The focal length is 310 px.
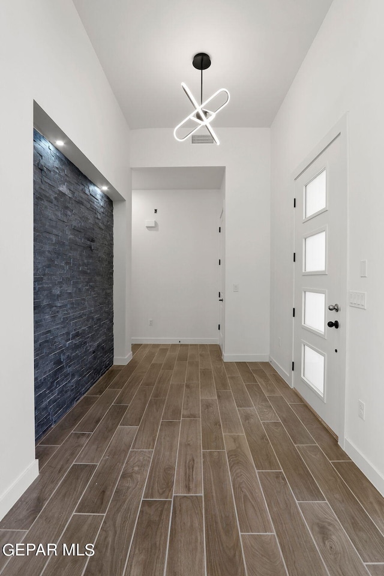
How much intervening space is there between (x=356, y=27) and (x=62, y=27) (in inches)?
76.9

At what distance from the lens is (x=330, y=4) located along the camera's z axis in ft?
7.73

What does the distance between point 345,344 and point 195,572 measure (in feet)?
4.99

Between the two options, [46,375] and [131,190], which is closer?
[46,375]

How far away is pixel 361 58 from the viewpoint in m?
1.89

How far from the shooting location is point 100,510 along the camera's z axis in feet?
4.95

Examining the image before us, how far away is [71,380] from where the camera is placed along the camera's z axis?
2773 mm

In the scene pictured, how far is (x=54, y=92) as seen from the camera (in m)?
2.04

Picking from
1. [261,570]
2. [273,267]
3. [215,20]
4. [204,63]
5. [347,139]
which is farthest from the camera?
[273,267]

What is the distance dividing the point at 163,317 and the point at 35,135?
3.88 metres

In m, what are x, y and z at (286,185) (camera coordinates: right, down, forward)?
(1.07, -1.17, 3.55)

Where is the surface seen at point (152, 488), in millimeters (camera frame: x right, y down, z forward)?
(-212, 1079, 1688)

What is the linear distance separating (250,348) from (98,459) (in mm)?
2839

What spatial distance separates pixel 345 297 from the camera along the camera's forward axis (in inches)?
82.0

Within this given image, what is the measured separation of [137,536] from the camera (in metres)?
1.36

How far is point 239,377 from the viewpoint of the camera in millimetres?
3658

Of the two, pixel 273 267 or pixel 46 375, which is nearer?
pixel 46 375

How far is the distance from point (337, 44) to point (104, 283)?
3085 millimetres

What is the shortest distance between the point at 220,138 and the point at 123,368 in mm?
3383

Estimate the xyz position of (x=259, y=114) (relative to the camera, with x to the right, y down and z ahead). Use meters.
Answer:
(0.87, -2.22, 4.02)

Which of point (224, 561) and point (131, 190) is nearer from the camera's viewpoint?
point (224, 561)

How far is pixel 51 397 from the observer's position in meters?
2.40

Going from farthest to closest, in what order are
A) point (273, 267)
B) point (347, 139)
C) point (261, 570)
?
1. point (273, 267)
2. point (347, 139)
3. point (261, 570)
